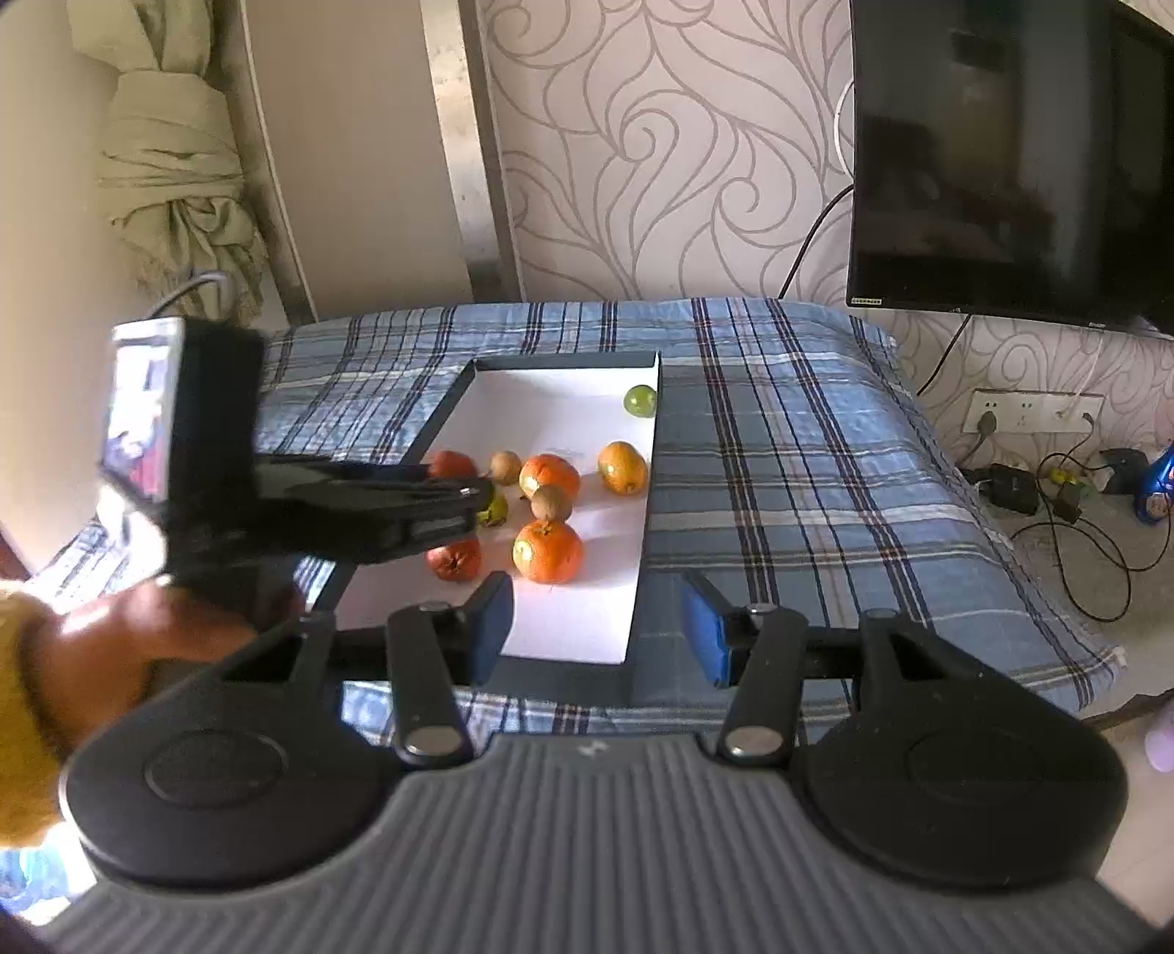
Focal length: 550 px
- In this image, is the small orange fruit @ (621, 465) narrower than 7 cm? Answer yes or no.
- Yes.
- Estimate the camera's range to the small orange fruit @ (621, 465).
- 35.7 cm.
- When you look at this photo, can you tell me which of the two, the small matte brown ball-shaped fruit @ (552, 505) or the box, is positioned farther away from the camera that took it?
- The small matte brown ball-shaped fruit.
